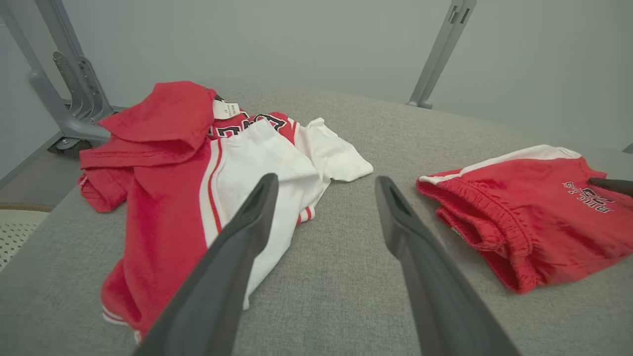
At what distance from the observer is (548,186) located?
240mm

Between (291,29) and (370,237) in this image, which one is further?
(291,29)

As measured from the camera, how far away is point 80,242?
189 millimetres

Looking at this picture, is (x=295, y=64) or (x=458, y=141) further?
(x=295, y=64)

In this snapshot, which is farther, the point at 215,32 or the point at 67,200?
the point at 215,32

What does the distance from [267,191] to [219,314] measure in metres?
0.044

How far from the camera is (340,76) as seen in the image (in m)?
0.665

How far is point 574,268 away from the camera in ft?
0.605

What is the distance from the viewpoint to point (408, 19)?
0.563 metres

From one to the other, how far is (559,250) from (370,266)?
153 millimetres

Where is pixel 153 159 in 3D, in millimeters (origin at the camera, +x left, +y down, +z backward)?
(152, -11, -223)

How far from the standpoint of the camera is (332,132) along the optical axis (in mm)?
304

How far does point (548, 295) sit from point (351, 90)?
0.609 m

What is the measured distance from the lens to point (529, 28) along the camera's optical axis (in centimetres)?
57.1

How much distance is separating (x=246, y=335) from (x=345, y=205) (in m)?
0.131

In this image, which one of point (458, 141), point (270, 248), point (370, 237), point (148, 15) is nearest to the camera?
point (270, 248)

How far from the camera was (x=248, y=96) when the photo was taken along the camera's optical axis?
36.5 cm

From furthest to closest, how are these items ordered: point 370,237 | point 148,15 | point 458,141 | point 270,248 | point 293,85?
point 148,15
point 293,85
point 458,141
point 370,237
point 270,248

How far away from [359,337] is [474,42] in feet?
2.404

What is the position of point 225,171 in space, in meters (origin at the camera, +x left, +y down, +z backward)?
(0.078, 0.000, -0.209)

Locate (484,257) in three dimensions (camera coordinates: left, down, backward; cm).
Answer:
(-15.1, 7.7, -21.0)

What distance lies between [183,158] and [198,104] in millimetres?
63

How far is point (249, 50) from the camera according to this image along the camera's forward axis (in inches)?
24.47
